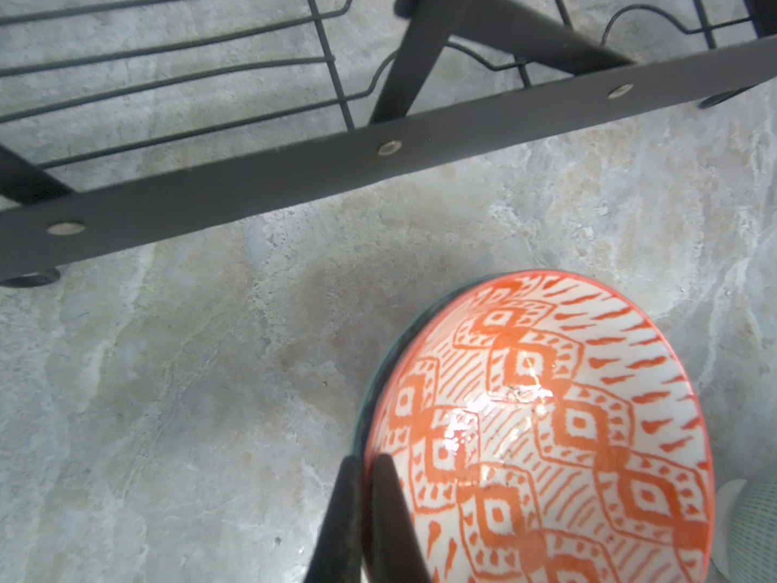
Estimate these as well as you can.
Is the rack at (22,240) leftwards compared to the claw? yes
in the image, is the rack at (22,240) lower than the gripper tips No.
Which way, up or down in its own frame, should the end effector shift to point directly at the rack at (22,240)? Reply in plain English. In the tool frame, the vertical direction toward the rack at (22,240) is up.
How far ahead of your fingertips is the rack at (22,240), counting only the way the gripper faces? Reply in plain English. Along the gripper's pointing direction, the rack at (22,240) lies ahead of the fingertips by 0.025 m.
